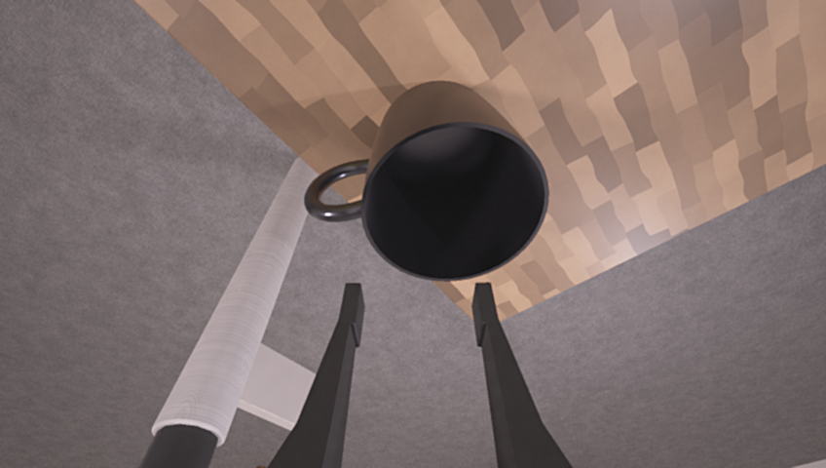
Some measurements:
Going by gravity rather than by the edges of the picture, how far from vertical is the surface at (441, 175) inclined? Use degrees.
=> 90 deg
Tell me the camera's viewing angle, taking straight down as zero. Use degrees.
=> 37 deg
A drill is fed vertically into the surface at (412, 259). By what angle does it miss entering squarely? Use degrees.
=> 89 deg
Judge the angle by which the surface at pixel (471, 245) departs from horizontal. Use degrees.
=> 88 deg
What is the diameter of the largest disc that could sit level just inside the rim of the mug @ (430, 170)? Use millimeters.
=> 91 mm
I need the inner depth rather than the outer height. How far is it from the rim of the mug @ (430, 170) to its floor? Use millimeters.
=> 89 mm
